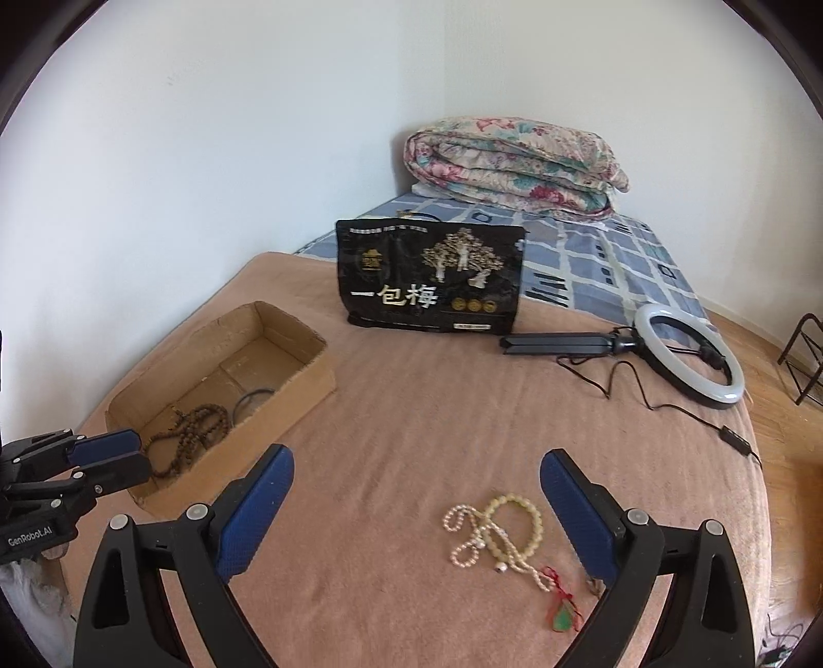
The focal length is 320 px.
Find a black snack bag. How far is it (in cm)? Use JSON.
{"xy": [404, 274], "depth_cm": 39.0}
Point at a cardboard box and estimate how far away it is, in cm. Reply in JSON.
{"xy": [255, 346], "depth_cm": 39.6}
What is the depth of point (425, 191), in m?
0.998
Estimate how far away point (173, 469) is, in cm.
25.1
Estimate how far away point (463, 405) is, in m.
0.335
